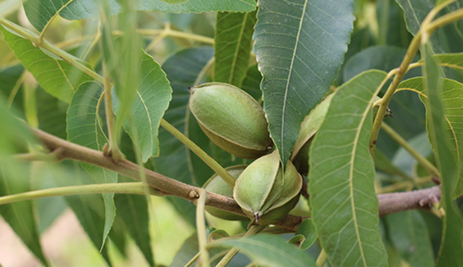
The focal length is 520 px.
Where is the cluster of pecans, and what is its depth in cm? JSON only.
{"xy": [250, 142], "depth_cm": 22.7}
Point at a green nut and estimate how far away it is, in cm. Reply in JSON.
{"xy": [231, 119], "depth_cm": 22.5}
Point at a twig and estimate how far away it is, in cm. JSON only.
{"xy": [216, 199], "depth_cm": 21.2}
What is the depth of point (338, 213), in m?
0.184
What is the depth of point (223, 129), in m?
0.227
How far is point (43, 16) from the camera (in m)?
0.220
